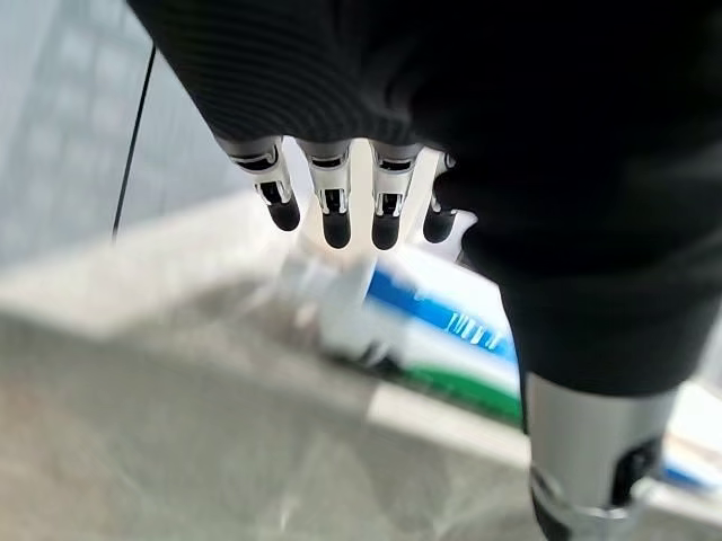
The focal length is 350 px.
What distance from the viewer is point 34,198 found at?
0.54 meters

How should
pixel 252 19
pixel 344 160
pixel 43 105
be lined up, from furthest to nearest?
pixel 43 105
pixel 344 160
pixel 252 19

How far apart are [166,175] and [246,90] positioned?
59.0 centimetres

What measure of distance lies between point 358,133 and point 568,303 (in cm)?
6.5

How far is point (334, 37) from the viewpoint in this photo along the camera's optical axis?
0.06 metres

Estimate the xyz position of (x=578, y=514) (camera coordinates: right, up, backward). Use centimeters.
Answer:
(6.1, -6.5, -10.2)

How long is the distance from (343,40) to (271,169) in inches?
3.24

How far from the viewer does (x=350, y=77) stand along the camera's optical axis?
7.0 cm

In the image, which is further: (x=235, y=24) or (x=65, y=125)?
(x=65, y=125)

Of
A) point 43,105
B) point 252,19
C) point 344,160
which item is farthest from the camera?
point 43,105

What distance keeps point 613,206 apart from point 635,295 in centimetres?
1.8

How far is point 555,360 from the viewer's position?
84mm

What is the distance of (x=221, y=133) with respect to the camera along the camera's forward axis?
0.10 m

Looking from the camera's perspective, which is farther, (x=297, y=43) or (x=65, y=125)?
(x=65, y=125)

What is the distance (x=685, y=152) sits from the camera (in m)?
0.05

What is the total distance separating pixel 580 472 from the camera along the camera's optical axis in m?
0.10

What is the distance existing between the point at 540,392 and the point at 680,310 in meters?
0.04

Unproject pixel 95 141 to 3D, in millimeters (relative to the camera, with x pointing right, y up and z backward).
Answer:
(-410, 227, -528)

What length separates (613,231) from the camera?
0.196ft

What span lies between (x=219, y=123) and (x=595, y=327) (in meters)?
0.10

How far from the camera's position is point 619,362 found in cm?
7.6

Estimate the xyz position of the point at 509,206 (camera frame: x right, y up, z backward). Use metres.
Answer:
(0.026, 0.016, -0.065)
